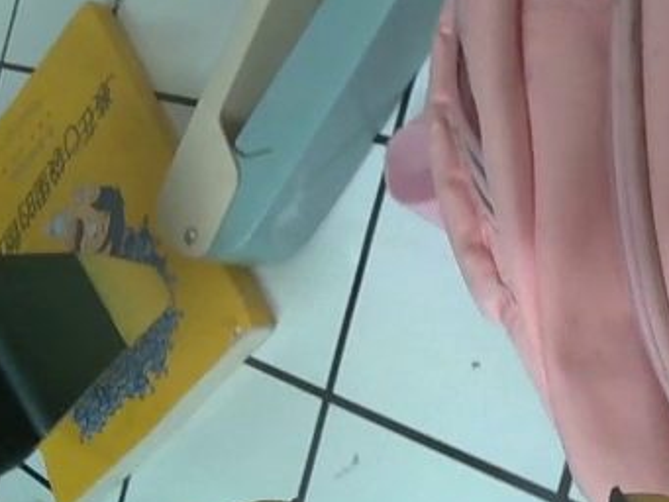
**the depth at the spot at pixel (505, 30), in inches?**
Around 7.1in.

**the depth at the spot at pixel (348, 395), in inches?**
Around 11.5in.

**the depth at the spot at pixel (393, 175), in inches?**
Around 11.1in.

